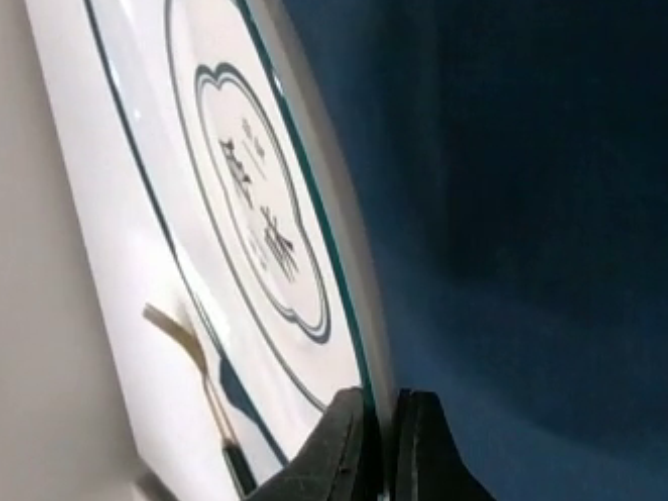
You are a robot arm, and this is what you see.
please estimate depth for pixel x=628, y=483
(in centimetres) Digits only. 21.7
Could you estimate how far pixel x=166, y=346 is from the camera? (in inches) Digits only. 24.0
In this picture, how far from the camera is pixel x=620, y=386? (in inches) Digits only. 8.3
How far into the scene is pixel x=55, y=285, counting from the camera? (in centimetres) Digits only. 77.8
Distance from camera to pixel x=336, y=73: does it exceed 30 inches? No.
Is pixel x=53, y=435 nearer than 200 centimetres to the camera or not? Yes.
